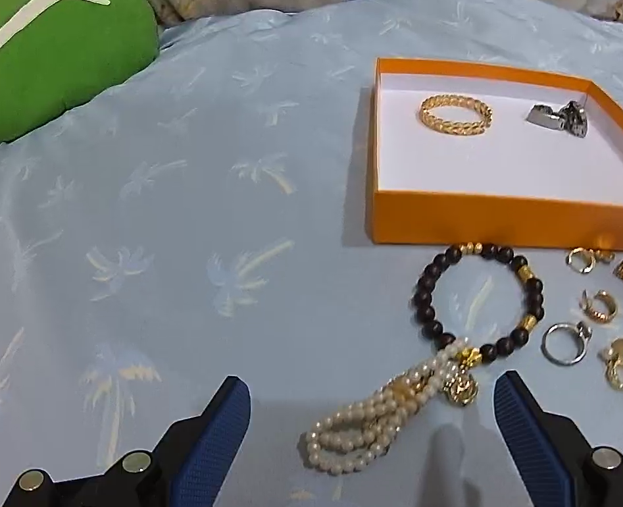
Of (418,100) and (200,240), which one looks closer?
(200,240)

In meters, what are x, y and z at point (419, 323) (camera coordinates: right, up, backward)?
(0.045, -0.029, -0.164)

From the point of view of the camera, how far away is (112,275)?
20.3 centimetres

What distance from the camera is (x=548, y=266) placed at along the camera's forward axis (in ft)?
0.582

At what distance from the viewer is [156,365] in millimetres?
161

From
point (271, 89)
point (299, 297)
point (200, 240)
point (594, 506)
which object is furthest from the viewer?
point (271, 89)

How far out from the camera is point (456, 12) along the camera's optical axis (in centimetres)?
41.6

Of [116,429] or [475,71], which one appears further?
[475,71]

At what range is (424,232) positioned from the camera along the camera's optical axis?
0.189 m

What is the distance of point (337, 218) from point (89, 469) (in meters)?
0.172

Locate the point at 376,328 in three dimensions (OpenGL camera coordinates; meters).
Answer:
(0.027, -0.031, -0.164)

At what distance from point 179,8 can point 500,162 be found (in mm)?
525

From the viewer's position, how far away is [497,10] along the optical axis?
40.7 centimetres

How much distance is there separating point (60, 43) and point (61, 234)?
340mm

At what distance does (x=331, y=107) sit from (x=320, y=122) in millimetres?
27

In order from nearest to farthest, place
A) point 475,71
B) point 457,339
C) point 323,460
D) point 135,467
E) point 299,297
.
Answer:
point 135,467 → point 323,460 → point 457,339 → point 299,297 → point 475,71

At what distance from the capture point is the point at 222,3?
0.509 metres

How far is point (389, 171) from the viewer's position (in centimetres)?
24.2

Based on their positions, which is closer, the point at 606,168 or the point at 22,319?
the point at 22,319

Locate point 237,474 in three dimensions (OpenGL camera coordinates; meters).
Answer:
(-0.028, -0.076, -0.126)

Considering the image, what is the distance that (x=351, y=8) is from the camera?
0.467 m

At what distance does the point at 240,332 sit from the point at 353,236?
0.076 metres

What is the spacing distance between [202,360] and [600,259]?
0.203 m
